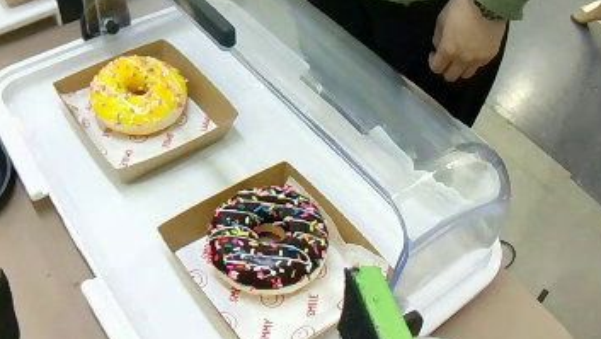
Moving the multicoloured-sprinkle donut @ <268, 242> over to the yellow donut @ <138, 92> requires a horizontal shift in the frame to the left.
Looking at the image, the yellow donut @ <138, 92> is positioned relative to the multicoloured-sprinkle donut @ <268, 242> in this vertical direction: up.
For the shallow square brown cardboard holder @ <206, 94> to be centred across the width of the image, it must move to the right.
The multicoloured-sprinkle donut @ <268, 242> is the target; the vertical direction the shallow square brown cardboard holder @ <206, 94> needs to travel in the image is down.
